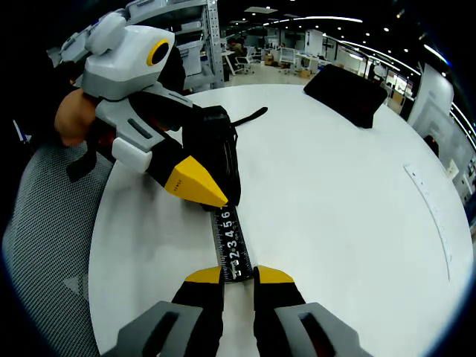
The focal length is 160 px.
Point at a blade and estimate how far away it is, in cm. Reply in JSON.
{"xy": [230, 236], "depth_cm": 12.4}
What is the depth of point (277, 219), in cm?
15.6
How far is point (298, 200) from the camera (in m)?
0.167
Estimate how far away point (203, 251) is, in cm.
14.1
